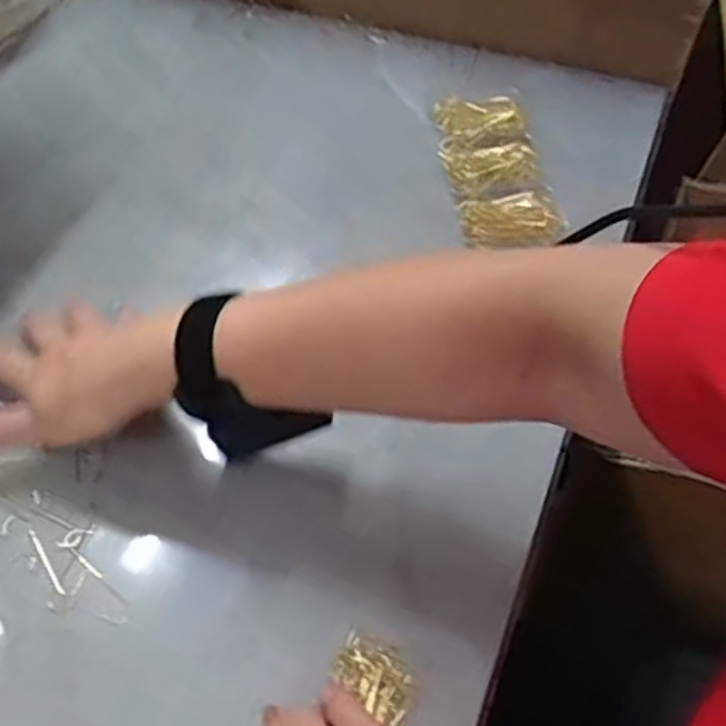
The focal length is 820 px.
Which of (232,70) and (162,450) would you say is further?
(232,70)

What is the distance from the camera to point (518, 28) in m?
0.821

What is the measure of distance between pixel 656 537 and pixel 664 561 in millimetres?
19

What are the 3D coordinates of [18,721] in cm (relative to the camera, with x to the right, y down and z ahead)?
(-16.3, 17.0, 38.7)

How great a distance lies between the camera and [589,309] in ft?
1.086

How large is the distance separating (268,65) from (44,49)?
0.233 metres

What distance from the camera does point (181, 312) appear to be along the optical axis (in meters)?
0.407

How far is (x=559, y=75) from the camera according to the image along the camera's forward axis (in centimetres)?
76.4

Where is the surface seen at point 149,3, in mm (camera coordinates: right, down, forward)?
(-230, -388, 884)

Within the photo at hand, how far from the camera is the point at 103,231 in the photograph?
0.624m

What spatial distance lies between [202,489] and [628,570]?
1.131 feet

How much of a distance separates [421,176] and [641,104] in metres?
0.228

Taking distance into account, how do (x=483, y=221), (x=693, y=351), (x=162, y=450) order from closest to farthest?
(x=693, y=351)
(x=162, y=450)
(x=483, y=221)

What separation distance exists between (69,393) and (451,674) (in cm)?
23.9

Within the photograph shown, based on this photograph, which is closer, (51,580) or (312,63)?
(51,580)

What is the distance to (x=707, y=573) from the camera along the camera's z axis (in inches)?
24.40

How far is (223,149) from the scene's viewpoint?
2.317 feet

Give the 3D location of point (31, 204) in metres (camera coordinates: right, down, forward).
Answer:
(-0.261, -0.125, 0.643)

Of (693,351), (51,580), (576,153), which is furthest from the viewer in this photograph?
(576,153)

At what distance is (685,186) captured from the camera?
792 millimetres

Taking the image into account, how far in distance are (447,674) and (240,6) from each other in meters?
0.735

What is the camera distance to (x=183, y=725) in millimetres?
386

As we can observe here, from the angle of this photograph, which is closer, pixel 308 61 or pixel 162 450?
pixel 162 450
